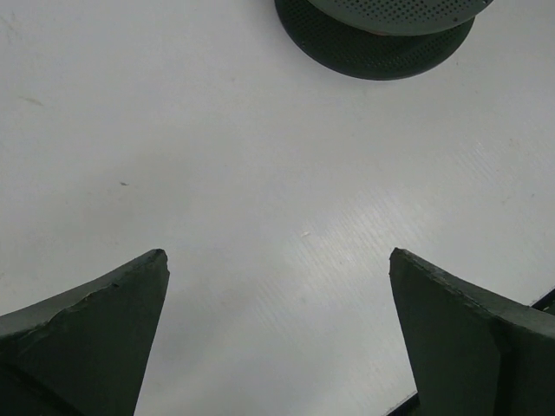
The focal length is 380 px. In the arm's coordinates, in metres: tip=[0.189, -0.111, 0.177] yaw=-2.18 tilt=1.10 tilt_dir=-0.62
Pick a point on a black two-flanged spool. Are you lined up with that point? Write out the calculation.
Black two-flanged spool: at (424, 23)
Where the gripper would land if lowered straight down: (281, 278)
Offset right in the picture ≈ 0.106 m
Offset up in the picture ≈ 0.184 m
Picture right, in the arm's axes = (cos(yaw), sin(yaw)) = (cos(-2.18), sin(-2.18)) = (-0.572, -0.820)
Picture up, in the arm's axes = (-sin(yaw), cos(yaw)) = (0.820, -0.572)
Move = offset right · picture right + offset up · picture up = 0.106 · (-0.572, -0.820) + 0.184 · (0.820, -0.572) = (0.090, -0.192) m
Goal = tip + move = (0.189, -0.111) + (0.090, -0.192) = (0.279, -0.303) m
Distance to move = √(0.090² + (-0.192)²) = 0.212 m
Lined up (within 0.02 m)? 0.212 ≥ 0.02, so no
